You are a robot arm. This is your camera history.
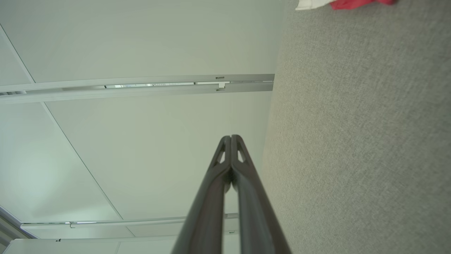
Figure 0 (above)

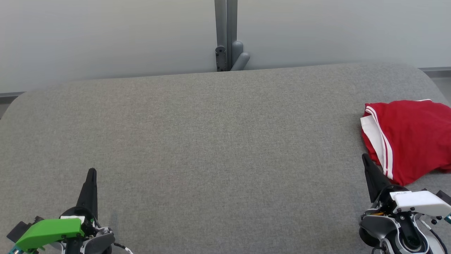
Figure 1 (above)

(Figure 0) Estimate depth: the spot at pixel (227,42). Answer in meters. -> about 0.625m
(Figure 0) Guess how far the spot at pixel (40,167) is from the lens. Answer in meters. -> about 0.846m
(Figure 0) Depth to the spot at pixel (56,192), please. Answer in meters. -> about 0.955m
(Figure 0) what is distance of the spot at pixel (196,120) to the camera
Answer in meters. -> about 0.776m
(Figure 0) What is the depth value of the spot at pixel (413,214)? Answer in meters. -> about 0.114m
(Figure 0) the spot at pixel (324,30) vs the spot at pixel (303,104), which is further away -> the spot at pixel (303,104)
